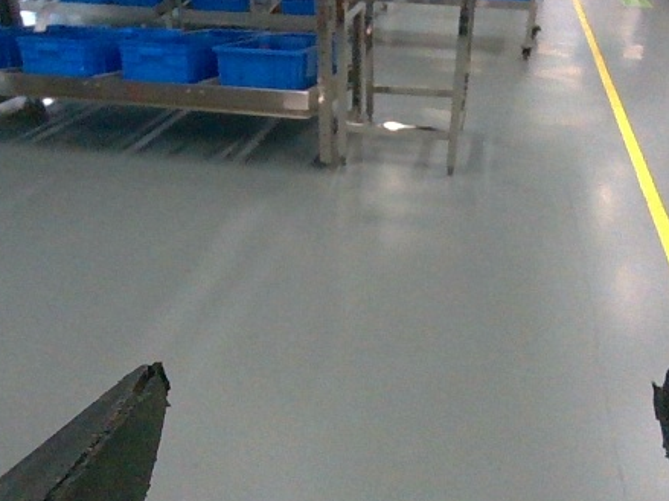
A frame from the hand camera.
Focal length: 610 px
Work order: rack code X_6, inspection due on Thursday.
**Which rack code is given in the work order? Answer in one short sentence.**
The rack code is X_6.

**Next: point (145,408) or point (191,64), which is closer to the camera?**
Point (145,408) is in front.

**If I'm looking through this camera, how far away is the bins seen at (264,58) (centimeters)?**
Maybe 237 centimeters.

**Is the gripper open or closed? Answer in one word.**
Open

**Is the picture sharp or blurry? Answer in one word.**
Blurry

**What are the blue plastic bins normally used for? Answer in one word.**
Storage

**Point (322,102) from the bins seen at (264,58), distance (centimeters)?**
Somewhere around 29 centimeters.

